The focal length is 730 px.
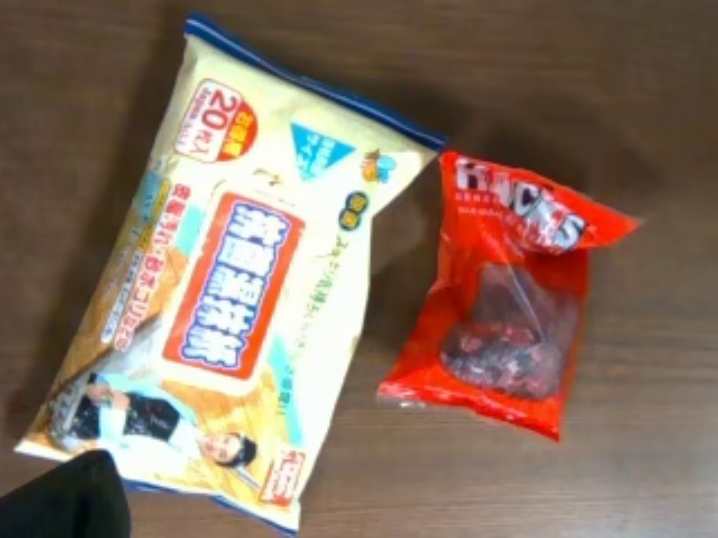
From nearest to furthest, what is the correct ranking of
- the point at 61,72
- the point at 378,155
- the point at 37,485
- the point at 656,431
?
1. the point at 37,485
2. the point at 378,155
3. the point at 61,72
4. the point at 656,431

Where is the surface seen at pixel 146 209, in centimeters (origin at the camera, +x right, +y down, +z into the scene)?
(-9.6, -2.8, 36.1)

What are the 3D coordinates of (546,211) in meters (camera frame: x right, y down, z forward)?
(0.096, -0.029, 0.364)

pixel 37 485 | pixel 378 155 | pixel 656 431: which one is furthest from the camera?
pixel 656 431

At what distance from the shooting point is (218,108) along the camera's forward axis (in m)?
0.358

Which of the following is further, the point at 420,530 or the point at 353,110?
the point at 420,530

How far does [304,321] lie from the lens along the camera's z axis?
0.375 m

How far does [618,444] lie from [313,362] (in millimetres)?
186

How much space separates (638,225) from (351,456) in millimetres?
209

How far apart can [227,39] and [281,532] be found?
10.24 inches

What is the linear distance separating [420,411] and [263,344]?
0.096 m

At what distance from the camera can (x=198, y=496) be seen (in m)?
0.399

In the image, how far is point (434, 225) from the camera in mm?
403

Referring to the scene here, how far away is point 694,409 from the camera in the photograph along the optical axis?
416mm

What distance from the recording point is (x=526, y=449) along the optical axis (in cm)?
41.0

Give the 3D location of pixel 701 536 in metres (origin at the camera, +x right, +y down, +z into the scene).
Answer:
(0.206, 0.163, 0.419)

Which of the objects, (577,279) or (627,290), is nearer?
(577,279)

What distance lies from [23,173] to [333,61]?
0.162 m

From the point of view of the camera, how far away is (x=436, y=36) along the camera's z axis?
0.400m

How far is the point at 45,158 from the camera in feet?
1.276

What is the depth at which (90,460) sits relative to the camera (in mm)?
97

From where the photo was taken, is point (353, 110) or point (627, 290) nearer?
point (353, 110)

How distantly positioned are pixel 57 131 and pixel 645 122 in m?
0.318
